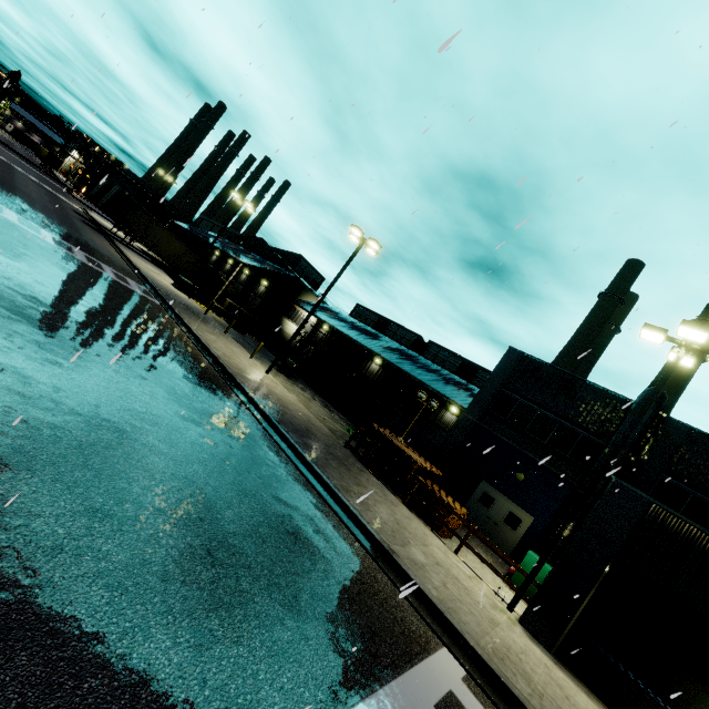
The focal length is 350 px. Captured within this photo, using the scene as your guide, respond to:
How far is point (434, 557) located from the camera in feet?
34.3

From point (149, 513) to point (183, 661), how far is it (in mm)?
2057

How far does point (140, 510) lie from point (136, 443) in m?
1.74

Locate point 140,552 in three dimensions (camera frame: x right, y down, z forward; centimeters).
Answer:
(-258, 238, 426)

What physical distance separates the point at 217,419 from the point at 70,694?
740cm

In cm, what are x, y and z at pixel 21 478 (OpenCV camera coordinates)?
(-387, 143, 412)

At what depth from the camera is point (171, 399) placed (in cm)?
901

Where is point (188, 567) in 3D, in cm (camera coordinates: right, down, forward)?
(-212, 273, 454)

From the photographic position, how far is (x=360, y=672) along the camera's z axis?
15.9ft

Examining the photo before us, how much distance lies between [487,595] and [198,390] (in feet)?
35.1

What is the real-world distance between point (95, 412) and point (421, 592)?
297 inches

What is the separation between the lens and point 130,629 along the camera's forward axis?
340 cm

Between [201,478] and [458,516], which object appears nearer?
[201,478]

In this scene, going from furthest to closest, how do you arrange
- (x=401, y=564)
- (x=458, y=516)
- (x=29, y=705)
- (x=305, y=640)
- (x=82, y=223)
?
(x=82, y=223) → (x=458, y=516) → (x=401, y=564) → (x=305, y=640) → (x=29, y=705)

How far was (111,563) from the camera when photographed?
3891 mm

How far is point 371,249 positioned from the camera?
2139 cm

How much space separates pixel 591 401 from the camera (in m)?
18.6

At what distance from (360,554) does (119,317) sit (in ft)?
36.8

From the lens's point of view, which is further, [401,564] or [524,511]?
[524,511]

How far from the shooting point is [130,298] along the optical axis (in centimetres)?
1641

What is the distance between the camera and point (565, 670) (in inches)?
359

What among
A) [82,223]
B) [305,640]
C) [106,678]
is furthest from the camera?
[82,223]
